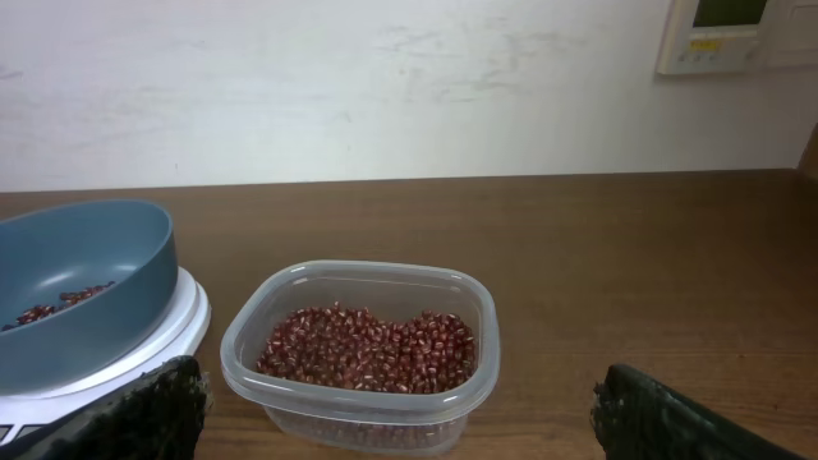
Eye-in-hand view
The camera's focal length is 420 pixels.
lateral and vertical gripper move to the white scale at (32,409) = 9.5 inches left, 5.7 inches down
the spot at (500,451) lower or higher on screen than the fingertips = lower
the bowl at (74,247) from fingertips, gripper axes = 11.1 inches left, 3.5 inches down, 9.3 inches forward
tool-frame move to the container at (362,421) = 0.8 inches left, 3.8 inches down, 2.9 inches forward
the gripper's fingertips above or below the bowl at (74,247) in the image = below
